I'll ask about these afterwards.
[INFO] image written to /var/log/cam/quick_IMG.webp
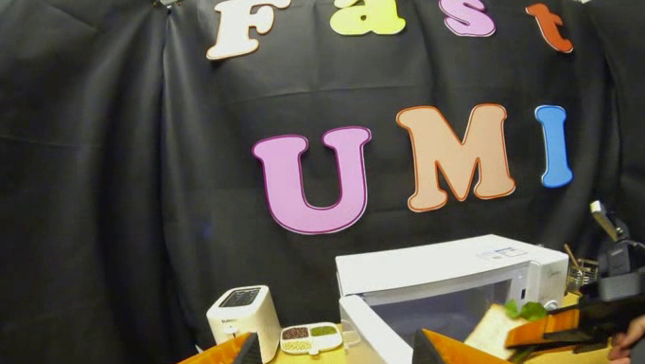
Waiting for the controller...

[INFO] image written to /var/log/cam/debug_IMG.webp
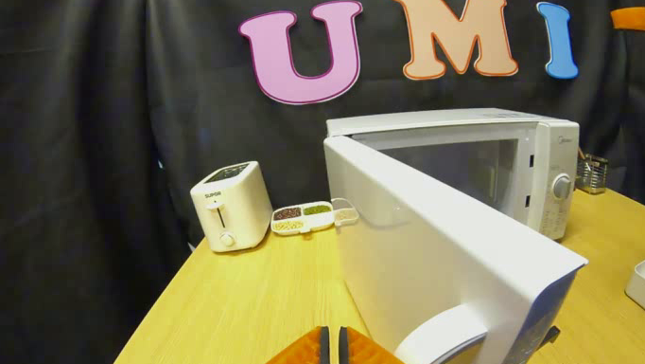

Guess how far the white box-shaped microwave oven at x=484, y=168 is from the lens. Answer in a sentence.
The white box-shaped microwave oven at x=484, y=168 lies at roughly 52.4 centimeters from the camera.
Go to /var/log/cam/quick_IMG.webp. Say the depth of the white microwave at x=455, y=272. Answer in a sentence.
The picture puts the white microwave at x=455, y=272 at a depth of 43.5 centimeters.
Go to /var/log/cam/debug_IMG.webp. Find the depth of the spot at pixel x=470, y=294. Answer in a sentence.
The picture puts the spot at pixel x=470, y=294 at a depth of 10.7 centimeters.
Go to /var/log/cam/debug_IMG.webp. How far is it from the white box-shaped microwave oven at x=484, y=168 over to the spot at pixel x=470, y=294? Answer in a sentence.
Taking depth into account, the white box-shaped microwave oven at x=484, y=168 and the spot at pixel x=470, y=294 are 49.3 centimeters apart.
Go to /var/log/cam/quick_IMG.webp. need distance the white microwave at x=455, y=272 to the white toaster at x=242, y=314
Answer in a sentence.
The distance from the white microwave at x=455, y=272 to the white toaster at x=242, y=314 is 40.8 centimeters.
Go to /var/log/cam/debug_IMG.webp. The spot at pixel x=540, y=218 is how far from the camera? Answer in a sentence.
The spot at pixel x=540, y=218 has a depth from the camera of 40.4 centimeters.
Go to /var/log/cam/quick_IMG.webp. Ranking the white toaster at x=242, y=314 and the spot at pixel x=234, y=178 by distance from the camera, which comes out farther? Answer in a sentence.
When the white toaster at x=242, y=314 and the spot at pixel x=234, y=178 are compared by camera distance, the farther is the spot at pixel x=234, y=178.
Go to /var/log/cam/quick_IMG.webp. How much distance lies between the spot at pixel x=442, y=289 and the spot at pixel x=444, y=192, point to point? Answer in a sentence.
The straight-line distance between the spot at pixel x=442, y=289 and the spot at pixel x=444, y=192 is 40.9 centimeters.
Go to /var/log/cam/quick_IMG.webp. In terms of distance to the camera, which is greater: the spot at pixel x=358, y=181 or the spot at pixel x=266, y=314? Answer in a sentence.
Of the spot at pixel x=358, y=181 and the spot at pixel x=266, y=314, the one sitting further away is the spot at pixel x=358, y=181.
